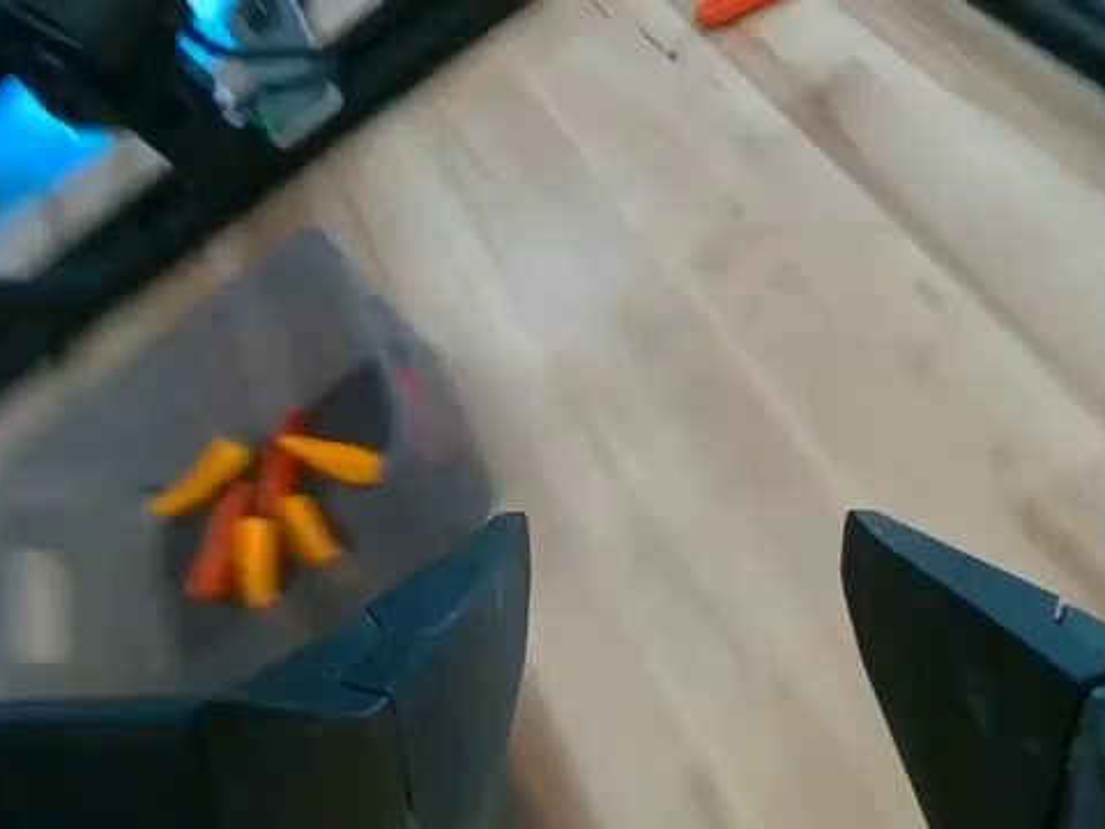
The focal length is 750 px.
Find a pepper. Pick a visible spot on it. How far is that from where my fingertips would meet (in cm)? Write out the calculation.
Where the fingertips would meet: pixel (704, 544), depth ≈ 10.9 cm
Pepper: pixel (226, 459), depth ≈ 36.6 cm
Ahead = object depth − fingertip depth = 36.6 − 10.9 = 25.7 cm
Right of the fingertips ≈ -21.0 cm
Down from the fingertips ≈ 0.2 cm
Distance = √(ahead² + right² + down²) = √(25.7² + (-21.0)² + 0.2²) = 33.2 cm
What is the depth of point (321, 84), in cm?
45.0
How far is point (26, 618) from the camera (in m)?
0.301
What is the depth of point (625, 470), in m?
0.309
